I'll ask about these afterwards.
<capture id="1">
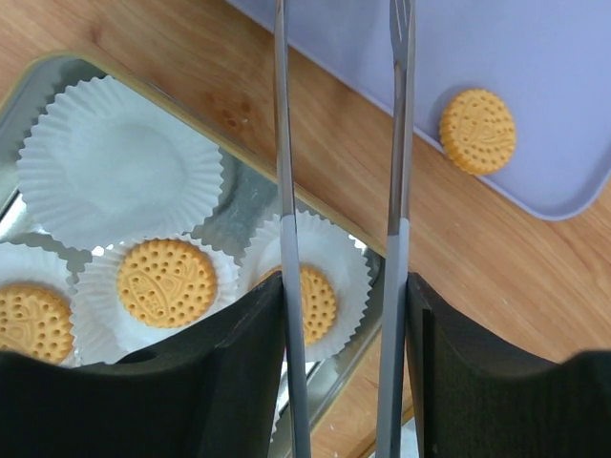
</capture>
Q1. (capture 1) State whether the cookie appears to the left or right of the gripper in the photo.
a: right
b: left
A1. a

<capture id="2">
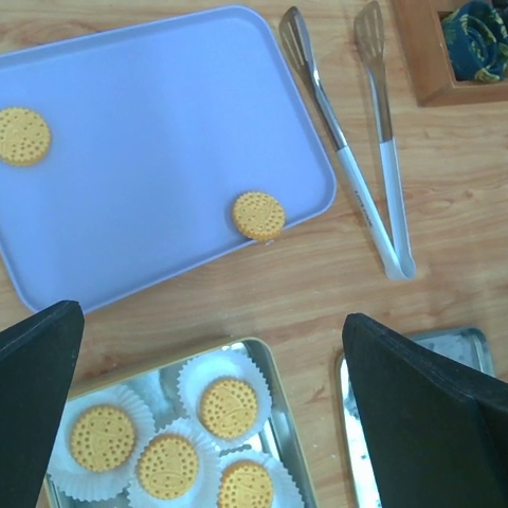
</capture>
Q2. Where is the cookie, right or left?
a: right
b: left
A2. b

